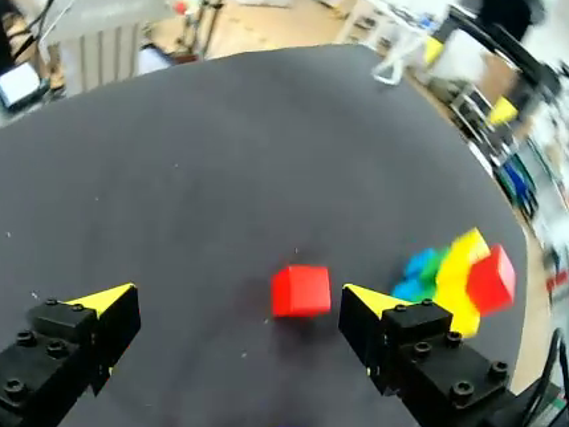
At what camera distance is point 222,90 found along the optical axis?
0.278m

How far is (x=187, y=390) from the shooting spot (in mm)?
139

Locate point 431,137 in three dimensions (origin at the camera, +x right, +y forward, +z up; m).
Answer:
(0.280, 0.461, 0.135)

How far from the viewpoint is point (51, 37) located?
27.0cm

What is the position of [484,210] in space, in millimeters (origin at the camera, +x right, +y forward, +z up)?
(385, 436, -3)

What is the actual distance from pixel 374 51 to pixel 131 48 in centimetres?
57.8

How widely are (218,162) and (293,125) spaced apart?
0.358 ft

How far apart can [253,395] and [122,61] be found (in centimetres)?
64.2

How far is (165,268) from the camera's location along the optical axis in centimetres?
17.0

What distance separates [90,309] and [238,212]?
0.152 meters

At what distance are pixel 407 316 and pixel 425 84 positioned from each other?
172.41 inches

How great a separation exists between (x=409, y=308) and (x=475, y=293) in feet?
0.376

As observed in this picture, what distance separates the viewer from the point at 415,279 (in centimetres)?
24.0

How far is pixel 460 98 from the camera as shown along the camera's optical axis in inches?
117.61

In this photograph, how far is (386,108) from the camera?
1.411ft

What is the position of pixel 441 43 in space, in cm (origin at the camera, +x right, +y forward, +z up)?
(18.3, 23.5, 18.3)

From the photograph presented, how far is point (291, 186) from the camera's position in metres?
0.252

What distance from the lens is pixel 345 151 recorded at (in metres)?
0.313

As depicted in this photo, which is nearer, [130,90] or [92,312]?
[92,312]

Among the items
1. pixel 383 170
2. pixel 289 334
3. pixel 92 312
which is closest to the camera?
pixel 92 312

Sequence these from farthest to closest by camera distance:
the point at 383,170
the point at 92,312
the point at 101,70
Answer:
the point at 101,70 → the point at 383,170 → the point at 92,312

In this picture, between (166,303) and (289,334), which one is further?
(289,334)

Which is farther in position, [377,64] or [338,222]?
[377,64]
